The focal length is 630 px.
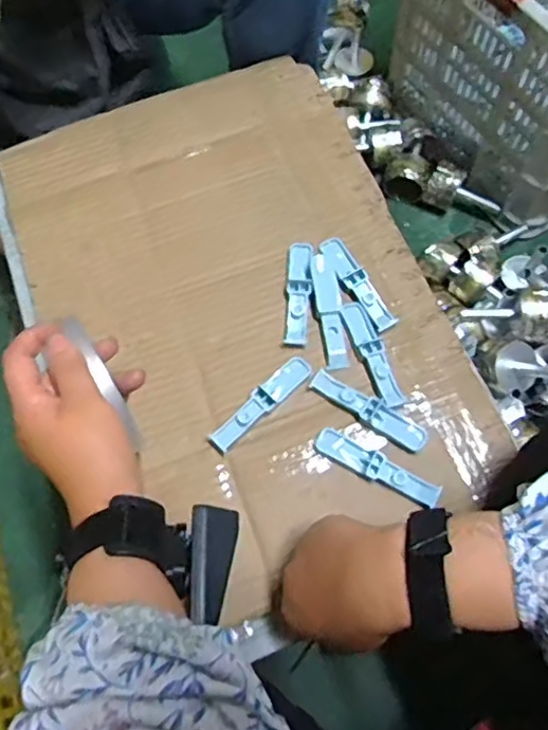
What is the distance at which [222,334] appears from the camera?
1.810 feet

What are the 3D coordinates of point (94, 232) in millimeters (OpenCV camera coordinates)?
(-169, -125, 589)

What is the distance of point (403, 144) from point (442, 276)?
0.780 ft

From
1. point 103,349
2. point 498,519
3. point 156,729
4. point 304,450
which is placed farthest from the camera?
point 304,450

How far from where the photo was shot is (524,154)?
81.8 cm

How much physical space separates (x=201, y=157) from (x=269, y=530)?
36.3 centimetres

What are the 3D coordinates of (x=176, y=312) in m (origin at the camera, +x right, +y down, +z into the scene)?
(-0.087, -0.047, 0.559)

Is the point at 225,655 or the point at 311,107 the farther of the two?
the point at 311,107

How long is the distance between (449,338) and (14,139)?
585 millimetres

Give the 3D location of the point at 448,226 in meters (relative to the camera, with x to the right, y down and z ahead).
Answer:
(0.261, -0.207, 0.950)

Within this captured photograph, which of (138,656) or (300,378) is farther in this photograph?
(300,378)

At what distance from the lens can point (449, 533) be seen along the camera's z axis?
0.355 meters

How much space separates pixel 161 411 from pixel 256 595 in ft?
0.524

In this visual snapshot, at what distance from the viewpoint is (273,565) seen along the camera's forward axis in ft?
1.571

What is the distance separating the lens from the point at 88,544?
340mm

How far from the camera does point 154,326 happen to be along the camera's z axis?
551 mm

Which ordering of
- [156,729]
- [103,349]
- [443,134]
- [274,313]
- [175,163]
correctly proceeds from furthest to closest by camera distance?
[443,134] > [175,163] > [274,313] > [103,349] > [156,729]

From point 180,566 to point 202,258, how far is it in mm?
311

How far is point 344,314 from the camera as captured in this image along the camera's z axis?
0.543 meters

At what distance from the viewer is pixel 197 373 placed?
1.741 feet

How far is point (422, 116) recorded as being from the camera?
958mm

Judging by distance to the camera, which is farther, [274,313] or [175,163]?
[175,163]

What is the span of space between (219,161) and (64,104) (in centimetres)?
28.1
